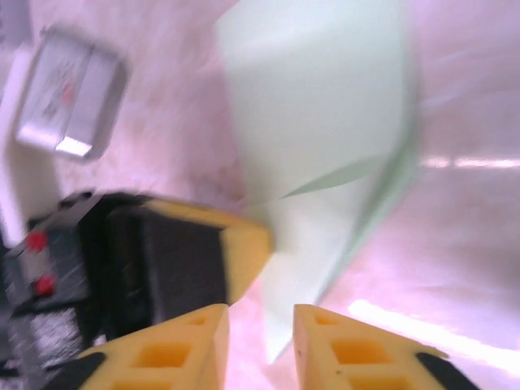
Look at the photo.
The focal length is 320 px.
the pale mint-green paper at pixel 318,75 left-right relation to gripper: right
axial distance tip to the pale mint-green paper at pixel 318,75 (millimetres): 80
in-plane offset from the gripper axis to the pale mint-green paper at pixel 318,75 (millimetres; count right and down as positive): (25, -60)
